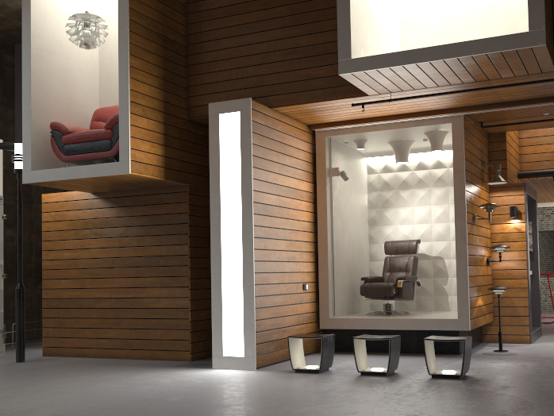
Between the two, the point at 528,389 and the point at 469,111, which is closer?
the point at 528,389

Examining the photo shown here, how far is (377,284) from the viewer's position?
383 inches

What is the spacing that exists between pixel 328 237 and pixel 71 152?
3453 millimetres

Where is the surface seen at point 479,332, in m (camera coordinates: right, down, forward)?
(2.92, 1.79, 9.92)

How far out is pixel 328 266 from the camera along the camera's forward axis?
9395 millimetres

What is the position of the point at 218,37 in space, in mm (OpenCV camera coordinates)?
(-723, -2123, 8950)

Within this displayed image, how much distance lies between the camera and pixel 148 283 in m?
9.16

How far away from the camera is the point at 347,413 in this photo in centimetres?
524

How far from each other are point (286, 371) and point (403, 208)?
159 inches

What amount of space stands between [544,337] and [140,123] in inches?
273

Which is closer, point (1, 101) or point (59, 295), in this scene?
point (59, 295)

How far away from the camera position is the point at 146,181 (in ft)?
28.3

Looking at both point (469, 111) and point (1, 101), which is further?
point (1, 101)

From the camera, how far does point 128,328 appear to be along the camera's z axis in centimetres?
924

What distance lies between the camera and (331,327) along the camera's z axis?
30.5 ft

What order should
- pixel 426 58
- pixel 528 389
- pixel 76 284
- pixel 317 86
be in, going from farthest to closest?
pixel 76 284
pixel 317 86
pixel 426 58
pixel 528 389

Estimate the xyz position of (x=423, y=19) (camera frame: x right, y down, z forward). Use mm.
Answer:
(1780, -2284, 8571)

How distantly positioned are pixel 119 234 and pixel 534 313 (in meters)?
6.52

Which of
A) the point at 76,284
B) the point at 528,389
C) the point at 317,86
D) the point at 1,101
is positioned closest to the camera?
the point at 528,389

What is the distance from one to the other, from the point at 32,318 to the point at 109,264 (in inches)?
141

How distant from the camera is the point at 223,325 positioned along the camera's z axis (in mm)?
8044

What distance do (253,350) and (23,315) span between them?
3.35m

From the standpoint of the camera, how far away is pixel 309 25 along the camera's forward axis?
838 centimetres
